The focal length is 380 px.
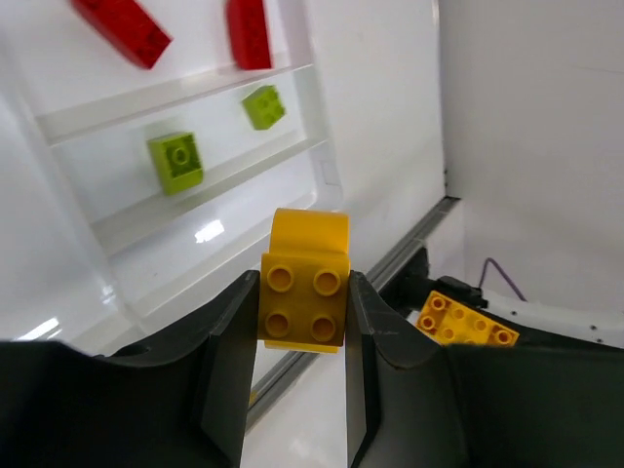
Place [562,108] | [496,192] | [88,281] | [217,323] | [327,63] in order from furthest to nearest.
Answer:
[496,192]
[562,108]
[327,63]
[88,281]
[217,323]

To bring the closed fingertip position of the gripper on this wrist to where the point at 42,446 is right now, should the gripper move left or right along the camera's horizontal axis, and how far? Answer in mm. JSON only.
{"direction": "left", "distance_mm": 20}

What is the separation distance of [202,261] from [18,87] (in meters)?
0.193

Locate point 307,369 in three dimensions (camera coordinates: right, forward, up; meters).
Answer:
(-0.006, 0.527, -0.181)

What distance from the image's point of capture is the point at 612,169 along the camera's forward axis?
64.5 cm

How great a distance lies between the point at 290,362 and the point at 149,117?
343 millimetres

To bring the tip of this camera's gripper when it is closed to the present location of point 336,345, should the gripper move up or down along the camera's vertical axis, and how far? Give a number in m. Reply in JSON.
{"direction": "down", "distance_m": 0.023}

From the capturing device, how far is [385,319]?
95mm

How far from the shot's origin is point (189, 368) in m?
0.067

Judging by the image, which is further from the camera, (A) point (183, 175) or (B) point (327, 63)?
(B) point (327, 63)

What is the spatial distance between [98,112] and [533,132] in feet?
2.315

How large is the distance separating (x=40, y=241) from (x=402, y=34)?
544 mm

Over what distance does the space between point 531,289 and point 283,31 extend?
77.1cm

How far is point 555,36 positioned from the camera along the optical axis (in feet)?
1.989

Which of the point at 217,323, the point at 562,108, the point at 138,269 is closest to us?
the point at 217,323

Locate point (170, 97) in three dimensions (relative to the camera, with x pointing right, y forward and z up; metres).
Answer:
(-0.118, 0.316, 0.116)

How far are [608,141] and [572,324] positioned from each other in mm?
322

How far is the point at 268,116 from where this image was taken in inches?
14.65

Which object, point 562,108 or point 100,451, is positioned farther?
point 562,108

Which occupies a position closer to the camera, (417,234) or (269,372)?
(269,372)

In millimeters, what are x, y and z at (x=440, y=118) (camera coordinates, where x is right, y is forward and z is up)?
(243, 723, 226)

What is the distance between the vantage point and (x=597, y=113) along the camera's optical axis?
2.037ft

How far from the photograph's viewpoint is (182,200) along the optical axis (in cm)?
34.2

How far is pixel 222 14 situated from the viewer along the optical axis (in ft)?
1.113

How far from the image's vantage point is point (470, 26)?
67.2 cm

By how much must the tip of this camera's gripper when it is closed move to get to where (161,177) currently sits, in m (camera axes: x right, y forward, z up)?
(-0.118, 0.166, 0.066)

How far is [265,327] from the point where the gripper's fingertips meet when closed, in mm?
21
